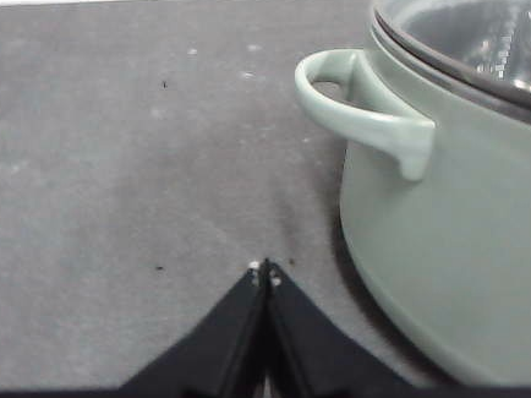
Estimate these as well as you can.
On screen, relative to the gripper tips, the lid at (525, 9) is higher.
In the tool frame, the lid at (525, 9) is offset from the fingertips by 0.150 m right, 0.046 m up and 0.219 m forward.
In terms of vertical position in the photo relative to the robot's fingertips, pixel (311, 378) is further down.
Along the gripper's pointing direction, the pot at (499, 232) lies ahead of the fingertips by 0.049 m.
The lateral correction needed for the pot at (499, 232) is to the right.
